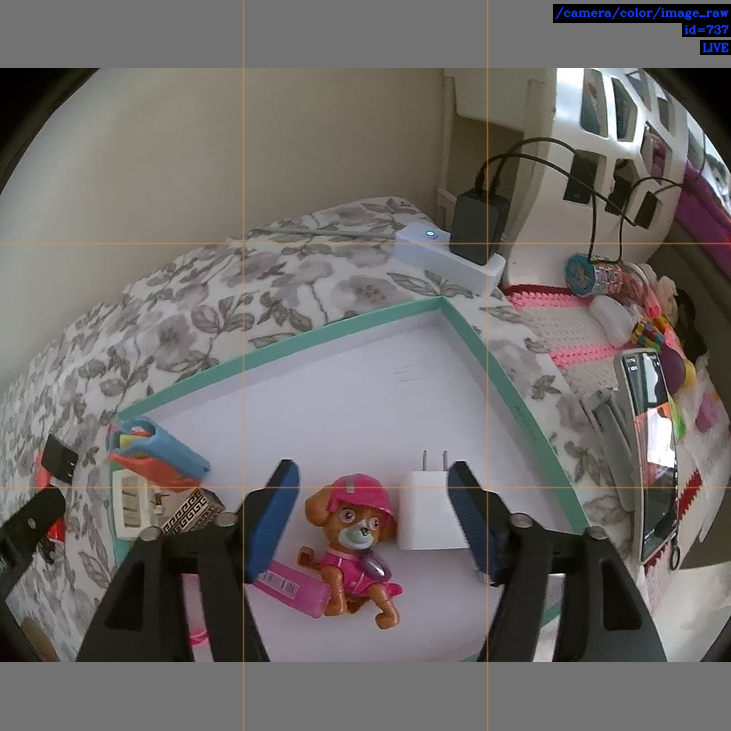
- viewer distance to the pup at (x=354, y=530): 0.117m
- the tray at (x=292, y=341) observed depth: 0.187m
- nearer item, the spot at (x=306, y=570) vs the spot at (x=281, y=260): The spot at (x=306, y=570)
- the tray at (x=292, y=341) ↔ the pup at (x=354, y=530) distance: 0.128m
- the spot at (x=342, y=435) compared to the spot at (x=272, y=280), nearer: The spot at (x=342, y=435)
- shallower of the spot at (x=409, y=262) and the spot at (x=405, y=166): The spot at (x=409, y=262)
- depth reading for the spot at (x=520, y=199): 0.209m
